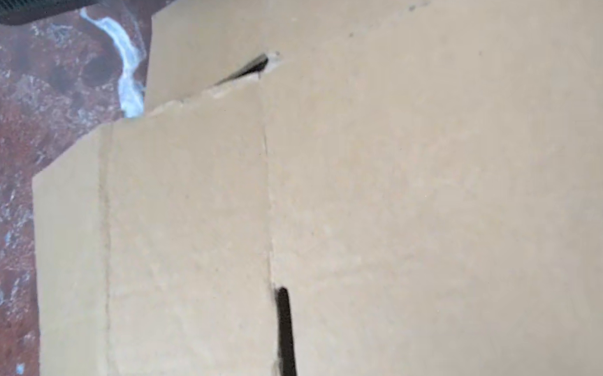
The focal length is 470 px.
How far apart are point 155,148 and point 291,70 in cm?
4.3

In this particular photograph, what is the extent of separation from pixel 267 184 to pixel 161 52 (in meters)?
0.071

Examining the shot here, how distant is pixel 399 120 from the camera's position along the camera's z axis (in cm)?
11.1

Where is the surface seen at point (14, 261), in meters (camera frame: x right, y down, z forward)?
(-0.112, 0.028, 0.183)

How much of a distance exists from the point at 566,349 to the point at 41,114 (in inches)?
7.86

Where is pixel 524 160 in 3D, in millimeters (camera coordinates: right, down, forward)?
(45, -5, 97)

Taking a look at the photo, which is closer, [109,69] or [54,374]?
[54,374]

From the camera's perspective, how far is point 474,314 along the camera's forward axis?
0.306 ft

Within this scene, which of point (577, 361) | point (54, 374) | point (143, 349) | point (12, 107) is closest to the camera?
point (577, 361)

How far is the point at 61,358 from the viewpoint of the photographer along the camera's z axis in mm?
146

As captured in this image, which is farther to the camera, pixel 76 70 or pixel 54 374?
pixel 76 70

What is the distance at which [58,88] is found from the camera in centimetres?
19.7

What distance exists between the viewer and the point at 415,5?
118mm

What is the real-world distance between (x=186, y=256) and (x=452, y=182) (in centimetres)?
6.9

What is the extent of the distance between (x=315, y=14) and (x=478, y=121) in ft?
0.176

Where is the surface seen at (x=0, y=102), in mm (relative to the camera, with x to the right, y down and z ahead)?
(-132, -34, 214)

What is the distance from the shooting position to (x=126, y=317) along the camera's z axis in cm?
12.6

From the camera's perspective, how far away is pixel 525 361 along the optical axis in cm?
8.8

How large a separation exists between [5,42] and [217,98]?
146 mm

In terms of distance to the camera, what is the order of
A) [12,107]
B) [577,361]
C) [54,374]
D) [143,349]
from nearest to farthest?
[577,361] < [143,349] < [54,374] < [12,107]

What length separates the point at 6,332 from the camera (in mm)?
175

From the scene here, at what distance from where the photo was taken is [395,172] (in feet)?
0.355

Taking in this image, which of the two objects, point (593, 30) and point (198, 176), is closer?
point (593, 30)
